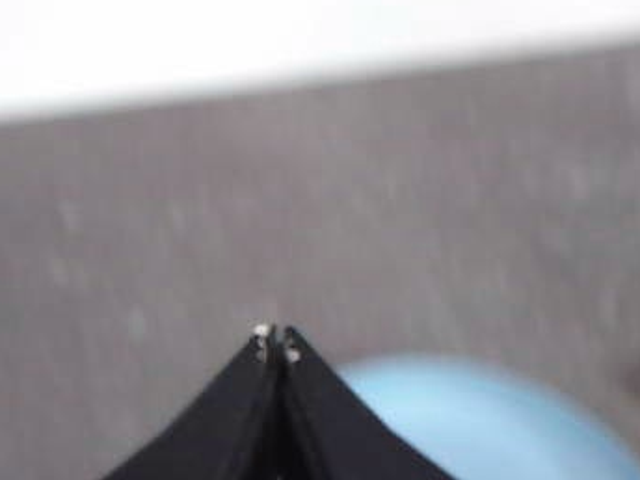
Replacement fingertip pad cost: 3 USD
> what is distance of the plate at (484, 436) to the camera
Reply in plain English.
That's 47.1 centimetres.
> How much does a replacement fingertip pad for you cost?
A replacement fingertip pad costs 3 USD.
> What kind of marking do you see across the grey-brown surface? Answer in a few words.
faint, pale blurry flecks
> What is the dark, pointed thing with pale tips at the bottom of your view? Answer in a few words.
my gripper's fingers
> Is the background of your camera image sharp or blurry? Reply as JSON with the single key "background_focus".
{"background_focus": "blurry"}
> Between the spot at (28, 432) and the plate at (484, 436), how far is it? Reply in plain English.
Close to 24.6 centimetres.
